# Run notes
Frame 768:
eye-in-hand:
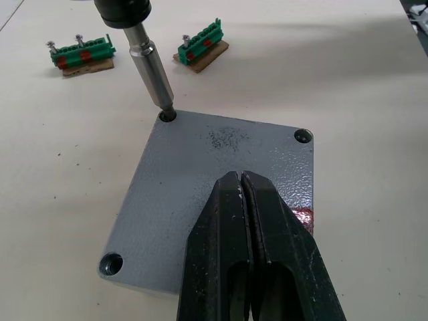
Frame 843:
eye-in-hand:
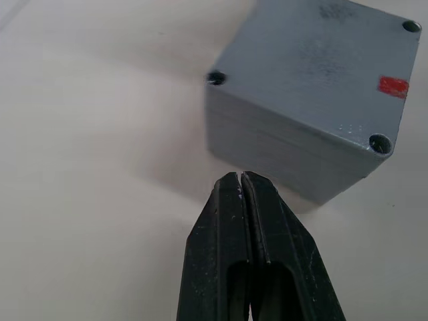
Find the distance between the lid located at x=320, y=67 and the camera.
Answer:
I'd say 10.7 cm.
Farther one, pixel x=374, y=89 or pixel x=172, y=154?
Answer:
The farther one is pixel x=172, y=154.
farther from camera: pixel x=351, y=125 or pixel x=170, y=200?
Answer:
That would be pixel x=170, y=200.
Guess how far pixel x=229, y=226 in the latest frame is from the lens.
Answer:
Its depth is about 6.4 cm.
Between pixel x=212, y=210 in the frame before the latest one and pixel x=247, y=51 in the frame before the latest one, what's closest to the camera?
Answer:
Pixel x=212, y=210 in the frame before the latest one sits closer.
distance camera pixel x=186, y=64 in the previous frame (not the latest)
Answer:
Around 21.9 cm.
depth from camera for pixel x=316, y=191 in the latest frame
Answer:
Roughly 12.5 cm.
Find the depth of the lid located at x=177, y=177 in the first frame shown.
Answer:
10.7 cm or so.
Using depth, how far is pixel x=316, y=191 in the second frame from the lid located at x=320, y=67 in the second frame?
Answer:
They're about 5.6 cm apart.
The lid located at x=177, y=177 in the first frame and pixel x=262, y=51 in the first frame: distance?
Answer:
17.2 cm
